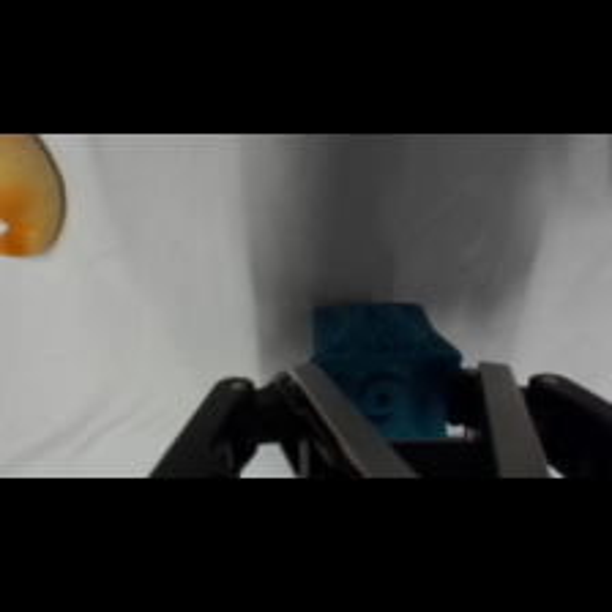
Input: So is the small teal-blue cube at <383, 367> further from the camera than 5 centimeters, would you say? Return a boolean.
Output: true
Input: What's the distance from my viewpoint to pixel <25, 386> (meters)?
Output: 0.209 meters or so.
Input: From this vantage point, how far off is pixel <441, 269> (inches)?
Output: That's 6.8 inches.
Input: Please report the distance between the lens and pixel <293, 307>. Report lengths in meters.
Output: 0.183 meters, roughly.
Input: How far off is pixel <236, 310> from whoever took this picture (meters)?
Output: 0.184 meters.
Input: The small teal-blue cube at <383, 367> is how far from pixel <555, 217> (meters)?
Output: I get 0.122 meters.
